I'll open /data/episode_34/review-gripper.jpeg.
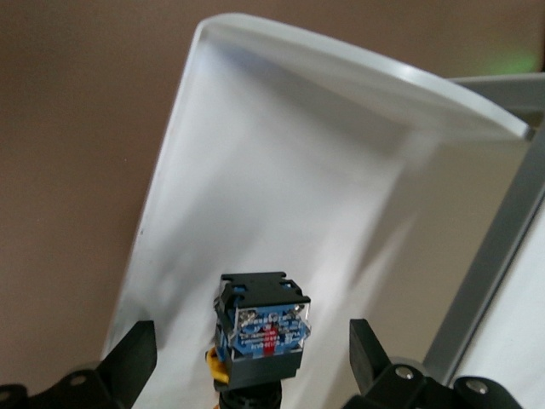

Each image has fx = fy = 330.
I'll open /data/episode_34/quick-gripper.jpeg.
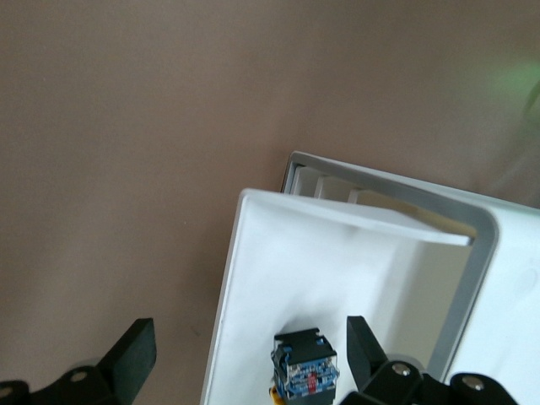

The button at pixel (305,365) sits 19.9 cm from the camera.
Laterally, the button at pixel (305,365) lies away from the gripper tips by 3.2 cm right.
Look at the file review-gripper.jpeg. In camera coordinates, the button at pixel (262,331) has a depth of 13.7 cm.
